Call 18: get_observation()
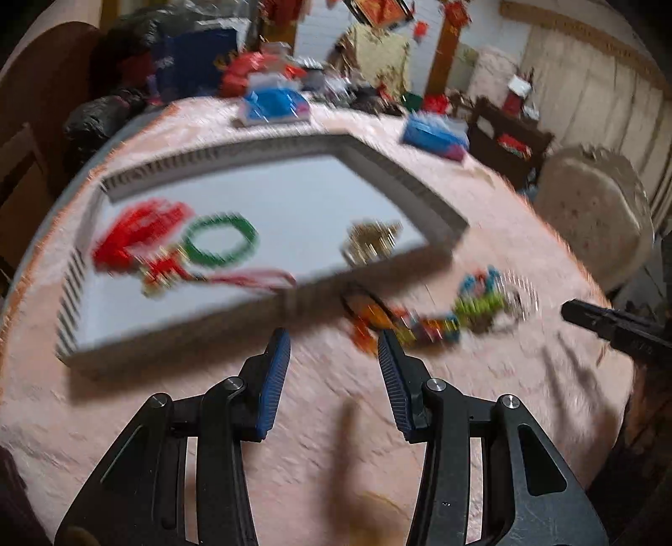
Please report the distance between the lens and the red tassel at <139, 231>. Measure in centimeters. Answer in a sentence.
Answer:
I'd estimate 18.8 centimetres.
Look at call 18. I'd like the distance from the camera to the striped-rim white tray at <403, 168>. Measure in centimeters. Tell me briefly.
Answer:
Roughly 26.5 centimetres from the viewpoint.
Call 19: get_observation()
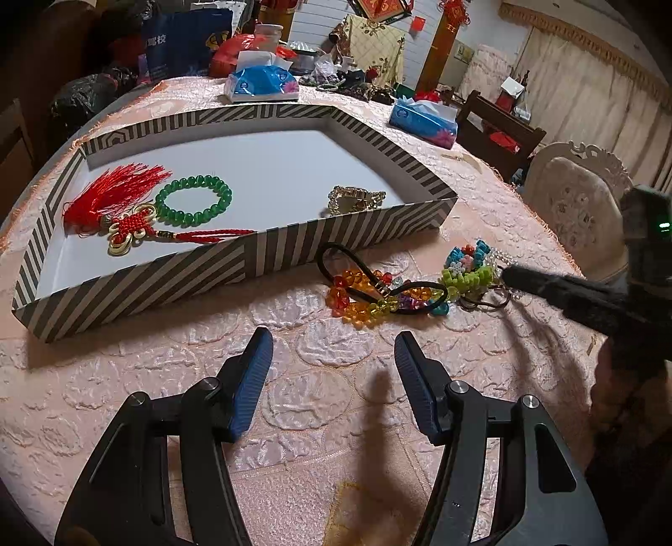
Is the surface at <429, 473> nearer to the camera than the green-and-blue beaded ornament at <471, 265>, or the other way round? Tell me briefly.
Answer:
Should be the surface at <429, 473>.
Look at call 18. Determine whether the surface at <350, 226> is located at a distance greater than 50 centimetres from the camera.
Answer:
No.
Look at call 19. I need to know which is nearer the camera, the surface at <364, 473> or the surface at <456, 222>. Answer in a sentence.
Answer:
The surface at <364, 473> sits closer.
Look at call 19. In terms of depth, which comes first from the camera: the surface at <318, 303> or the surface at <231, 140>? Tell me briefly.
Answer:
the surface at <318, 303>
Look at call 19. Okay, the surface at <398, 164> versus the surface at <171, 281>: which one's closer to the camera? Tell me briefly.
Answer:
The surface at <171, 281>.
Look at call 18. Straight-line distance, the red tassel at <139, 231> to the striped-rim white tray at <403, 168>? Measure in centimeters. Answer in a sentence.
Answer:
The distance is about 28.1 centimetres.
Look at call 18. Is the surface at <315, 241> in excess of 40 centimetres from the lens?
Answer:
No.
